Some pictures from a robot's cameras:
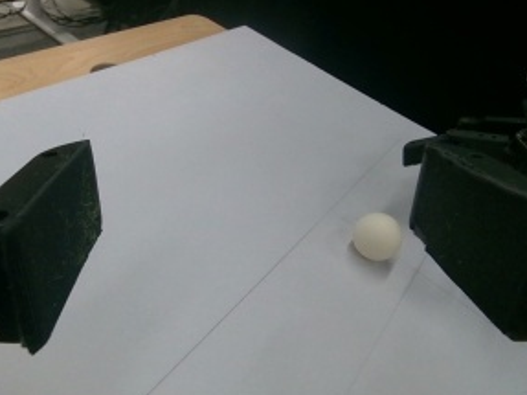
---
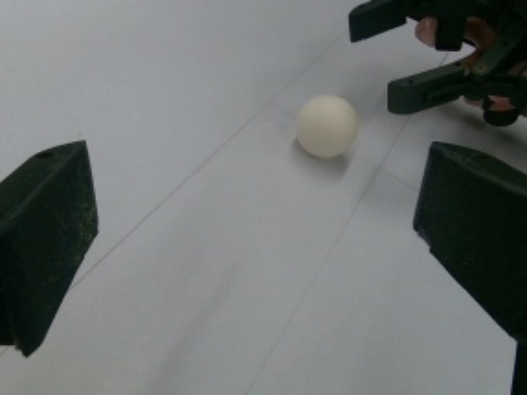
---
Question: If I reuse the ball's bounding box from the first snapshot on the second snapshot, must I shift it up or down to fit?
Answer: Up

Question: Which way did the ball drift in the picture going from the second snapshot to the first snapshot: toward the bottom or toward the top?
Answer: Toward the bottom

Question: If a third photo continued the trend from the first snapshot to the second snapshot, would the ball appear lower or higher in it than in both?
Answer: Higher

